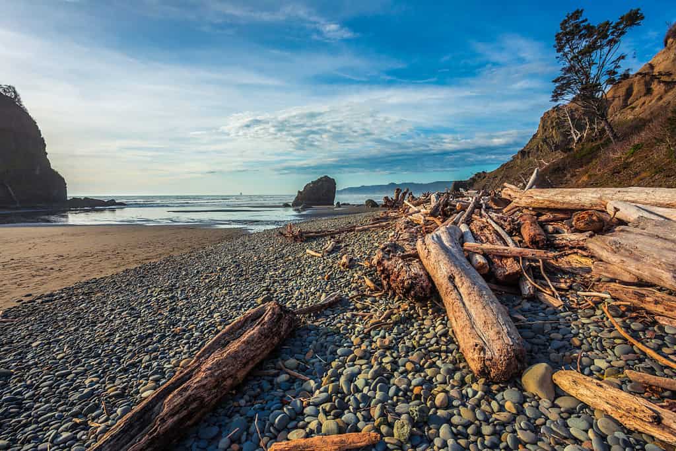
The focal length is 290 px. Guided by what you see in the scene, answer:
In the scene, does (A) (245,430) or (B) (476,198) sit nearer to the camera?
(A) (245,430)

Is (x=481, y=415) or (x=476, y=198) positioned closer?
(x=481, y=415)

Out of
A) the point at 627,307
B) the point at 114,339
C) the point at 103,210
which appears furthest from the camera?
the point at 103,210

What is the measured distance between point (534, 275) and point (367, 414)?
3.94 meters

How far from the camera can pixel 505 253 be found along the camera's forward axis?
530 cm

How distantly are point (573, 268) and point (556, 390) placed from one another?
115 inches

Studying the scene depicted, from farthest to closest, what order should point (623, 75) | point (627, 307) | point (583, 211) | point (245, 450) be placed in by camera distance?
point (623, 75) → point (583, 211) → point (627, 307) → point (245, 450)

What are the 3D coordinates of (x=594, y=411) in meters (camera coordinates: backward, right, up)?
(-2.69, 2.37, -1.71)

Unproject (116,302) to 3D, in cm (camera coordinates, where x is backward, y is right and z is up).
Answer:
(-663, -505, -175)

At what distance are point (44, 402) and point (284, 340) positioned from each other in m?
2.89

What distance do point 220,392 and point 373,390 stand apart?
1692mm

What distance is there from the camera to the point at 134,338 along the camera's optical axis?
484 centimetres

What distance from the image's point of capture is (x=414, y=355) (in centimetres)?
369

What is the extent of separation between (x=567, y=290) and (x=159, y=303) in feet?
25.5

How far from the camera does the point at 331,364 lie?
12.4 ft

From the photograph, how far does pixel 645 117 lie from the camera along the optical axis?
83.0 ft

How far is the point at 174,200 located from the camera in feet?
257

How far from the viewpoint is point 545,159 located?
3809 cm

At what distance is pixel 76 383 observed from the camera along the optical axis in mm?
3787

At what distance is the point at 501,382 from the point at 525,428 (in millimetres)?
511

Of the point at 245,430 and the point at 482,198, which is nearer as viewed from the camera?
the point at 245,430

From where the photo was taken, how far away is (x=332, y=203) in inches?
1949

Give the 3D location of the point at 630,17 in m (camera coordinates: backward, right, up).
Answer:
(-21.34, 21.47, 15.25)
